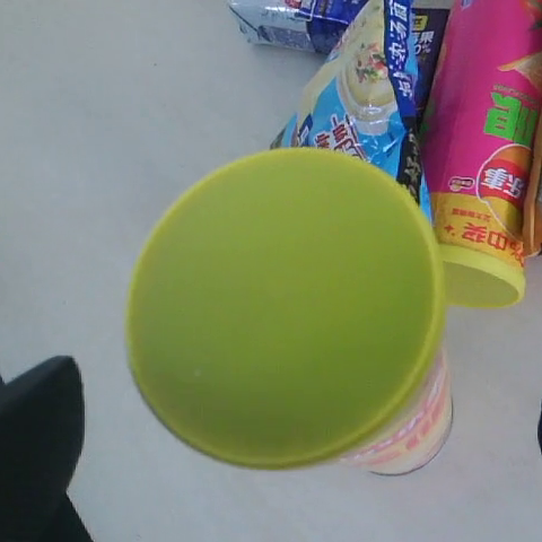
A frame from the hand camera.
**Question:** Operator question: is the pink tube near (486,124) on the right of the gripper? Write 1 for yes and 0 for no.
**Answer:** 1

**Question:** Find how much the pink tube near (486,124) is above or below the end effector axis, per the wrist camera. Roughly is fine.
**Answer:** Up: 3 cm

**Question:** If we only count the gripper's forward direction, how far is the pink tube near (486,124) from the fingertips? Roughly is fine.
**Answer:** 19 cm

**Question:** If the end effector wanted to touch the yellow-red chip tube near (286,304), how should it shift along each of its own axes? Roughly is fine.
**Answer:** Left: 1 cm, then up: 2 cm, then forward: 0 cm

